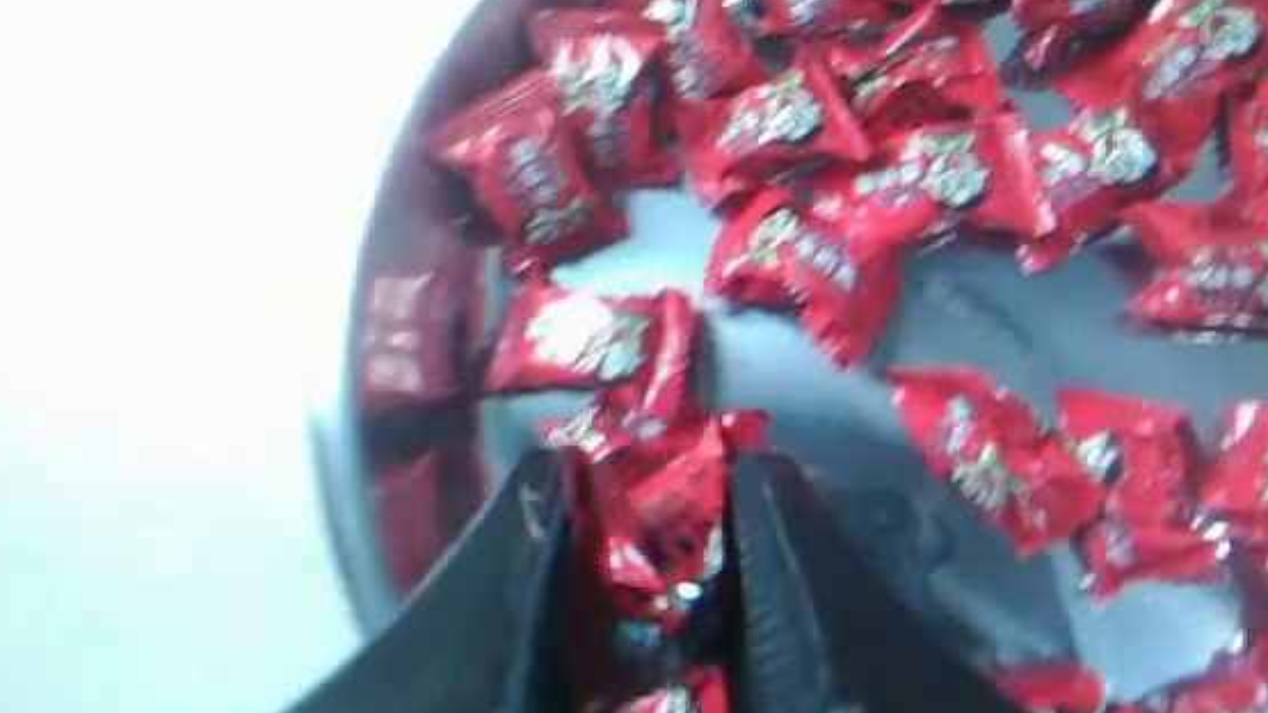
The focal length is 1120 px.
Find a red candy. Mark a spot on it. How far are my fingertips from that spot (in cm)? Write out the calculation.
Where the fingertips would meet: pixel (658, 533), depth ≈ 12.0 cm
Red candy: pixel (978, 435), depth ≈ 21.7 cm
Ahead = object depth − fingertip depth = 21.7 − 12.0 = 9.7 cm
Right of the fingertips ≈ 6.1 cm
Down from the fingertips ≈ 0.7 cm
Distance = √(ahead² + right² + down²) = √(9.7² + 6.1² + 0.7²) = 11.5 cm
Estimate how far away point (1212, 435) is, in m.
0.217
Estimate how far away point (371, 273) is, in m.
0.216
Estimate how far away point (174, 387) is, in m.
0.266
